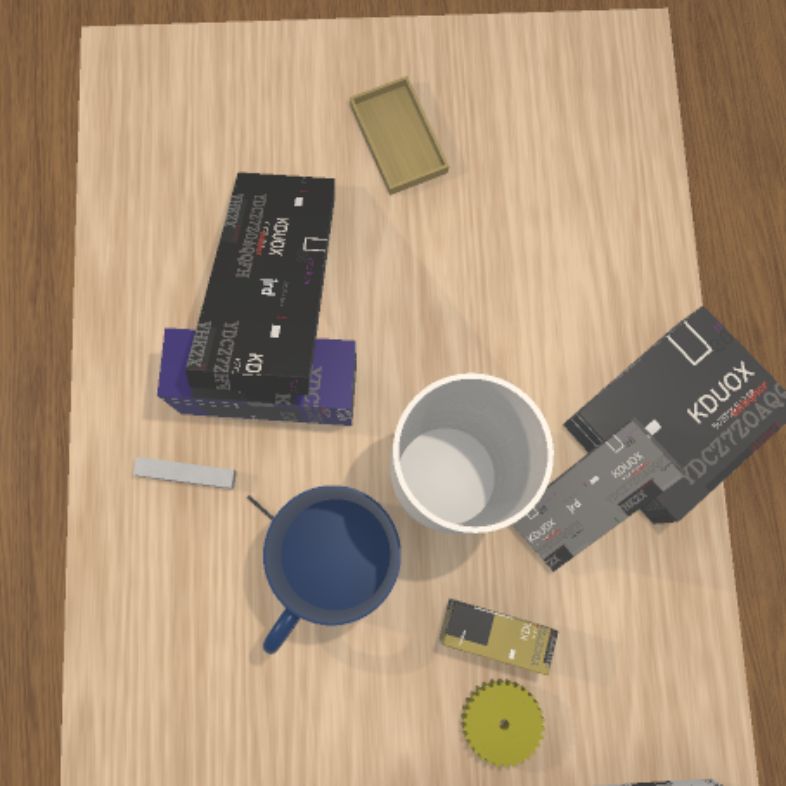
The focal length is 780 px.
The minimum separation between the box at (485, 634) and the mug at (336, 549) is 4.1 cm.
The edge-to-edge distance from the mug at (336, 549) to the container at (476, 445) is 1.0 cm.
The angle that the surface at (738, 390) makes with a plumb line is 90°.
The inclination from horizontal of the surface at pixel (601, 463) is 32°.
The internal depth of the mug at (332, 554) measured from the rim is 6.1 cm.
